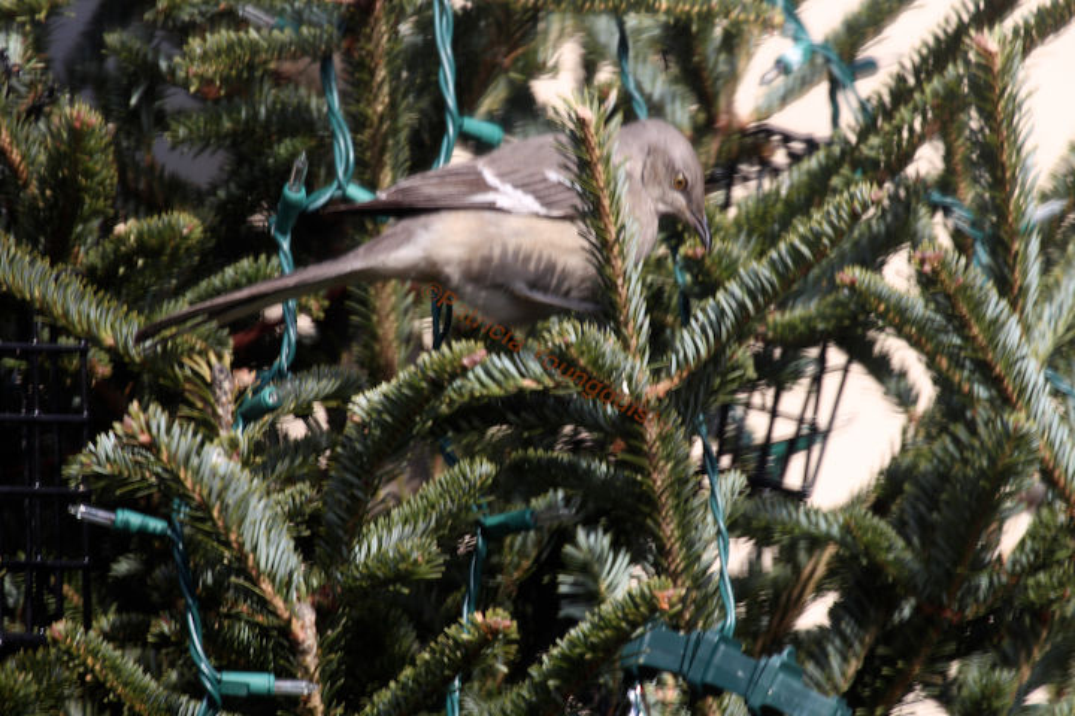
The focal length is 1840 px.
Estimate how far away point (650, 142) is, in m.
0.721
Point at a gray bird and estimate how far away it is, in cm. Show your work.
Pixel: (494, 231)
Opposite edges: (141, 330), (700, 178)
Apparent size = √((700 − 141)² + (330 − 178)²) = 579 px
Real size ≈ 22.2 cm
Distance = focal length × real size ÷ apparent size = 1840 × 22.2 ÷ 579 = 70.5 cm
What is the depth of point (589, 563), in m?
0.624
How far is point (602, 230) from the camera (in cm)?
60.5
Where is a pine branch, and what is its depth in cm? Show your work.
Pixel: (1004, 170)
Opposite edges: (986, 36), (1019, 313)
Apparent size = √((1019 − 986)² + (313 − 36)²) = 279 px
Real size ≈ 9.5 cm
Distance = focal length × real size ÷ apparent size = 1840 × 9.5 ÷ 279 = 62.7 cm
